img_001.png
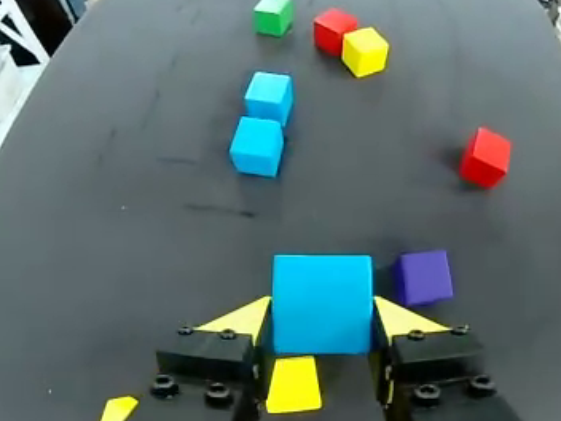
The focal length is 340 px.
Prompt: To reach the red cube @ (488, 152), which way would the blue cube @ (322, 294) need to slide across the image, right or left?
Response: right

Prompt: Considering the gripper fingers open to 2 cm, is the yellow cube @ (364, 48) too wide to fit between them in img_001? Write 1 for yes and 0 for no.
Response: 1

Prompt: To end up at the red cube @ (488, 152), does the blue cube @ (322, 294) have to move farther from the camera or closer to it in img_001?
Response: farther

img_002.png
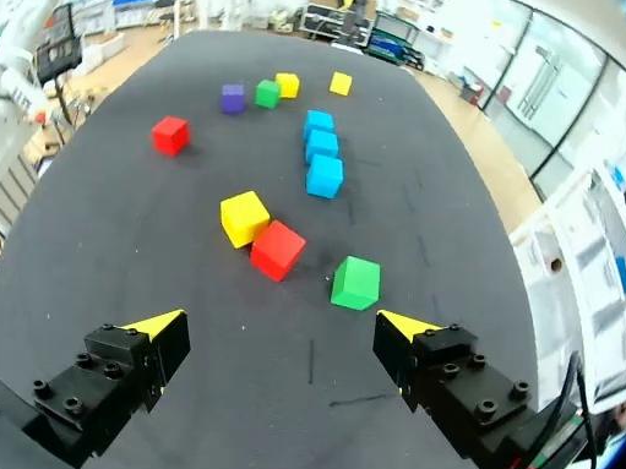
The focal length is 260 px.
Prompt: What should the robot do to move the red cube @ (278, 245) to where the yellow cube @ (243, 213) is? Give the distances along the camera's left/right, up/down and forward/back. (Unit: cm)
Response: left: 2.8 cm, up: 2.4 cm and forward: 0.9 cm

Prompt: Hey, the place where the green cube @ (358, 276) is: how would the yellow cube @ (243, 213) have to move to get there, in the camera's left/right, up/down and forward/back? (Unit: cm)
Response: right: 8.8 cm, down: 4.8 cm and back: 1.1 cm

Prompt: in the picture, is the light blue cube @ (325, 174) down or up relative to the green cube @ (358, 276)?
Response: up

